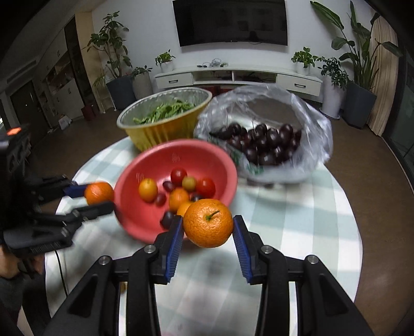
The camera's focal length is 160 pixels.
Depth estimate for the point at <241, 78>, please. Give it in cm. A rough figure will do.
The depth is 158 cm.
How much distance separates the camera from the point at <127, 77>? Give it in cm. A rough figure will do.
The point at <127, 77> sits about 167 cm away.
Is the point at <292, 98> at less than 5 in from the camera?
no
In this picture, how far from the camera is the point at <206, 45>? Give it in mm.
Depth: 1458 mm.
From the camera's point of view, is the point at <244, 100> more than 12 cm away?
yes
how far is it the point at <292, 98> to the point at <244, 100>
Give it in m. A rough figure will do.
0.11 m
